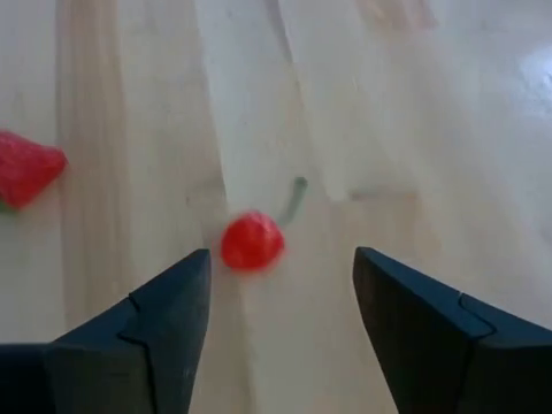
What's the depth to the small red cherry-like fruit?

about 0.145 meters

The gripper needs to line up with the strawberry; what side-to-side move does that take?

left 0.110 meters

how far forward along the gripper's axis is the strawberry relative to the finger tips

about 0.046 meters

Give the vertical distance between the gripper's pointing direction and the strawberry in the hand-mounted camera view.

up 0.017 meters

